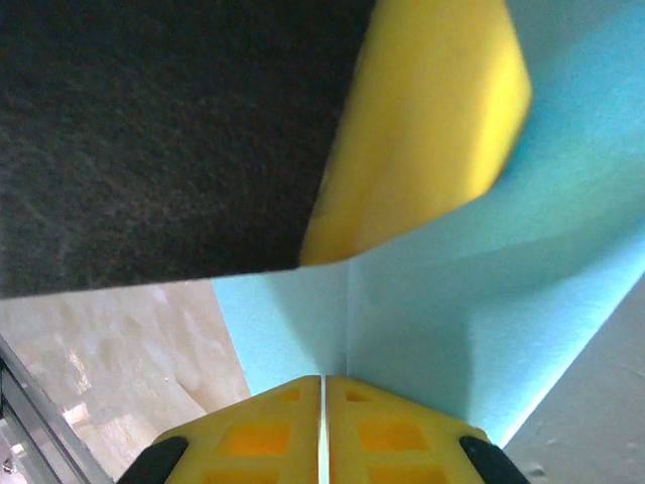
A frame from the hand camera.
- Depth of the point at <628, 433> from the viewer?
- 6.2 centimeters
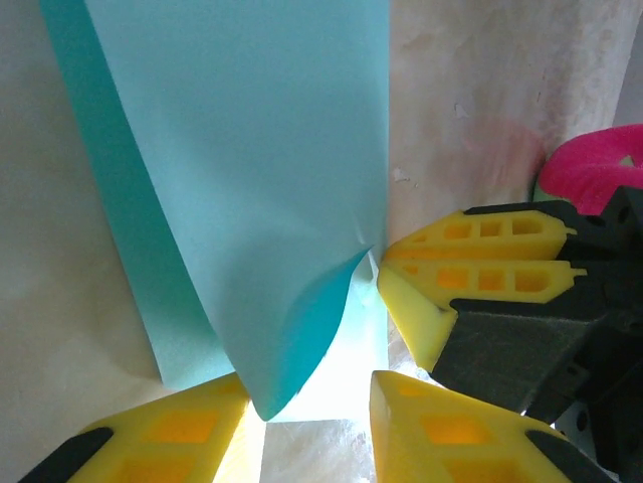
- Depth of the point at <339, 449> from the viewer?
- 17.3 centimeters
